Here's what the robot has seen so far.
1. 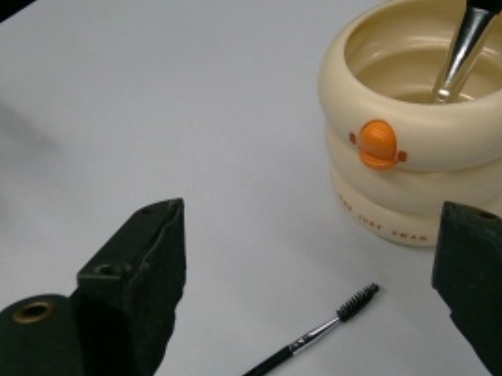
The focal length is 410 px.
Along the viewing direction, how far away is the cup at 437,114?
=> 15.3 cm
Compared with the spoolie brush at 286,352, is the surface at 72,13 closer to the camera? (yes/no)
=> no
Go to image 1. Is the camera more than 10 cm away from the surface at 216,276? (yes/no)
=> yes
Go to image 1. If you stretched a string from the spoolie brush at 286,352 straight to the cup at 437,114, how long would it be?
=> 13.6 cm
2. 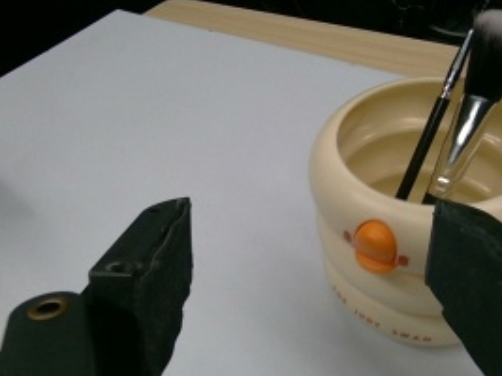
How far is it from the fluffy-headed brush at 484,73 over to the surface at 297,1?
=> 139.8 cm
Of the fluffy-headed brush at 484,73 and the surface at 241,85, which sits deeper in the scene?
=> the surface at 241,85
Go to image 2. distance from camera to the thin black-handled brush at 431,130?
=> 18.8 cm
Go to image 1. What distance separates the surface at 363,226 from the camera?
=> 22.5 cm
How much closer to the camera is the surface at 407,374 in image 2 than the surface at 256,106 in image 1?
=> 13.7 cm
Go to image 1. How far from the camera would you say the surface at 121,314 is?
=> 6.7 cm
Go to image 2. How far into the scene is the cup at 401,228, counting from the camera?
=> 14.0 cm
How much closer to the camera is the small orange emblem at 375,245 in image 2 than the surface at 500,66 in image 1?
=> 5.0 cm
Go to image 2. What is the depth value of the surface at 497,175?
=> 19.2 cm
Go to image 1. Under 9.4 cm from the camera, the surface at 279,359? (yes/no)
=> no
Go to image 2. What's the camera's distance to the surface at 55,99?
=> 47.3 cm
